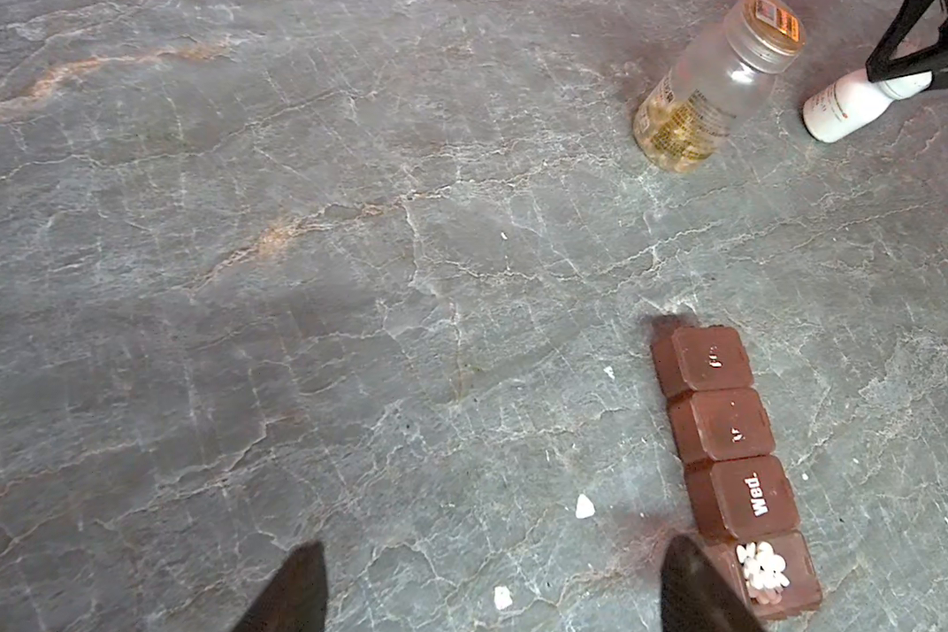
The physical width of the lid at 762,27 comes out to 3.7 cm.
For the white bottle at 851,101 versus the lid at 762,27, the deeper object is the white bottle.
